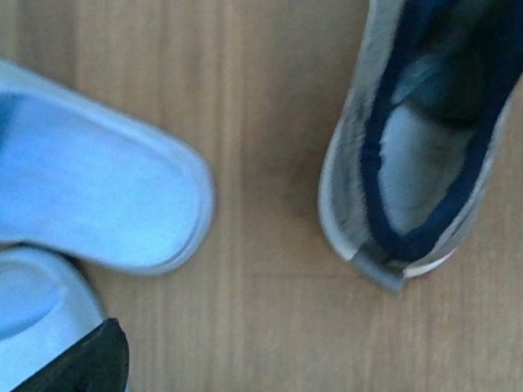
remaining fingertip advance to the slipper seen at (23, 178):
0.22 metres
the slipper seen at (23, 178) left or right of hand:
Left
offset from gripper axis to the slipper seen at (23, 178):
Left 0.17 metres; down 0.08 metres
